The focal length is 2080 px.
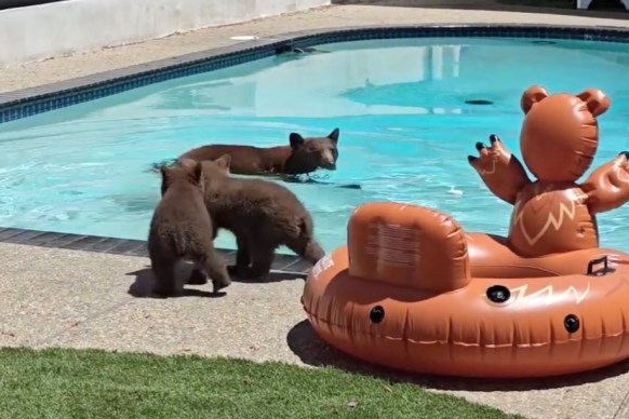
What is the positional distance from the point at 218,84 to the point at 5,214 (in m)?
12.0

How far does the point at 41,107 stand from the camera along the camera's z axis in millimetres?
23802

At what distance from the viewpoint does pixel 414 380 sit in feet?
30.0

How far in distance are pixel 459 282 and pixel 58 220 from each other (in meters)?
8.74

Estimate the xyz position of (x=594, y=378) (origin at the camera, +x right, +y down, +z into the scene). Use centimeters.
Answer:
(125, 75, 925)

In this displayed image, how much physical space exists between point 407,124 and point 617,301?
16.7m

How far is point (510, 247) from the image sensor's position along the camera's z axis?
1036 cm

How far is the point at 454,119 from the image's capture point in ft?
87.3

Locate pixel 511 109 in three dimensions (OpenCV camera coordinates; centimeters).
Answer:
(262, -133, 2759)

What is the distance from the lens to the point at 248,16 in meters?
39.7

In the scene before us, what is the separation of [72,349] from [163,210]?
1.69 metres

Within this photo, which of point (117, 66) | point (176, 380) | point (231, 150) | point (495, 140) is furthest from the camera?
point (117, 66)

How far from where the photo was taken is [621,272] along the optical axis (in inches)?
376

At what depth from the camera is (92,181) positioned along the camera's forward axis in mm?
19842

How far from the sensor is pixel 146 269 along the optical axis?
12.3 metres

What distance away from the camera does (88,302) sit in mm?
11066

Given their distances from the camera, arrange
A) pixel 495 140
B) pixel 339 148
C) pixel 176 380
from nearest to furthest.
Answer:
pixel 176 380
pixel 495 140
pixel 339 148

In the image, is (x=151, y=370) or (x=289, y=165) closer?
(x=151, y=370)

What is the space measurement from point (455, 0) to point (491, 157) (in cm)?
3783

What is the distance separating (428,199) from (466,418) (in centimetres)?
1148

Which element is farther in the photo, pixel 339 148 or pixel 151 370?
pixel 339 148

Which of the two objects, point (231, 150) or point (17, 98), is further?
point (17, 98)

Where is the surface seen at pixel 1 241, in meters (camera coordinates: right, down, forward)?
(-2.04, 0.21, 13.52)
